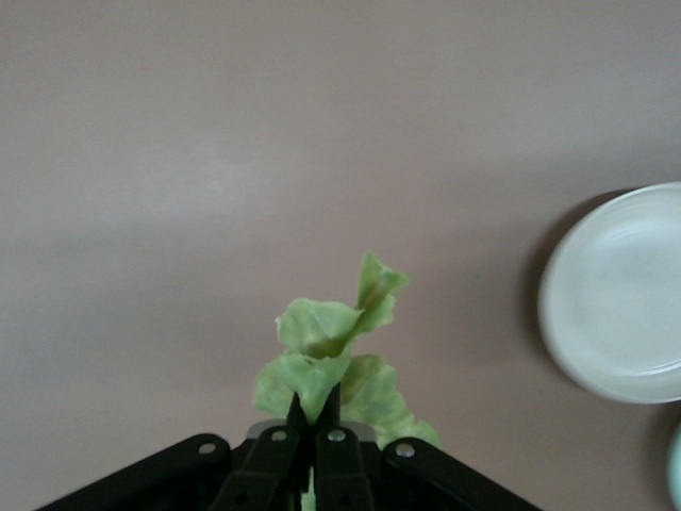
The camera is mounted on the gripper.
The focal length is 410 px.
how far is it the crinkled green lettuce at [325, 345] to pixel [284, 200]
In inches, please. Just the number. 10.5
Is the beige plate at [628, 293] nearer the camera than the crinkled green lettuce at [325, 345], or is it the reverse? crinkled green lettuce
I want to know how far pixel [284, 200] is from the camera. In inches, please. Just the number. 15.5
